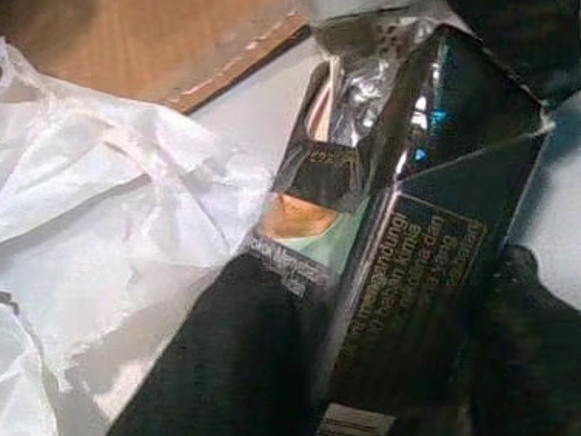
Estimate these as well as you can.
Camera distance of pixel (145,335) in m? No need to be exact. Answer: The depth is 0.11m.
Now find how far the small dark printed carton seen at (435,174) is from pixel (329,302). [m] No need to be exact. Answer: Close to 0.02m.
In this photo, does the small dark printed carton seen at (435,174) lie less than 0.18m from the point the shot was taken from? (yes/no) Answer: yes
Estimate the camera's range to pixel (54,165). [m] No need to be exact. Answer: Estimated at 0.13m.
Of pixel (147,291) and pixel (285,362), which sits deeper in the scene? Answer: Pixel (147,291) is the more distant one.
What distance is pixel (329,302) from the camera at in m? No need to be exact. Answer: Approximately 0.08m.
